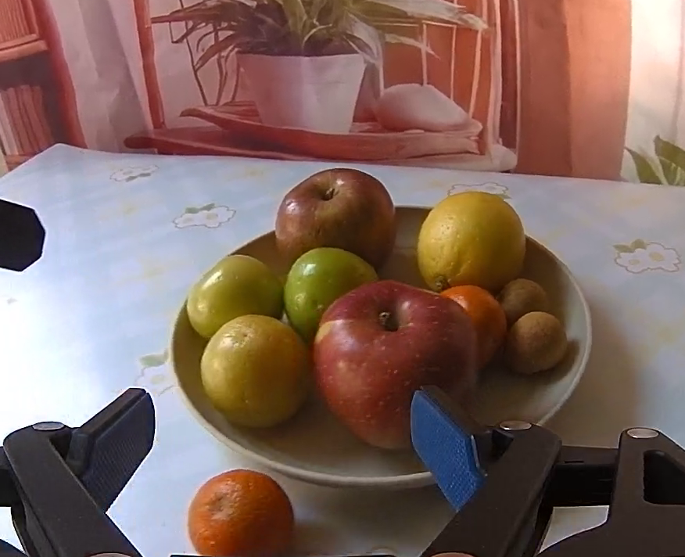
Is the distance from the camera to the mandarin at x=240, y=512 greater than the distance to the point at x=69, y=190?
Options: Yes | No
No
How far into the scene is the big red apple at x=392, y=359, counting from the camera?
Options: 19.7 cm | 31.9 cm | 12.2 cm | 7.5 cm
19.7 cm
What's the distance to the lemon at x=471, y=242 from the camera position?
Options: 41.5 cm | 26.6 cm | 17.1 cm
26.6 cm
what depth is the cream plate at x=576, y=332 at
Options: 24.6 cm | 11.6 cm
24.6 cm
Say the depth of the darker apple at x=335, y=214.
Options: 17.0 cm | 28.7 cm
28.7 cm
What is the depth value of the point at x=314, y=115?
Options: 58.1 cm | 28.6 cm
58.1 cm
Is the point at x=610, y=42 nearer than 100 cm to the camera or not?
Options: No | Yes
Yes
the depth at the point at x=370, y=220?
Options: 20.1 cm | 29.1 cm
29.1 cm
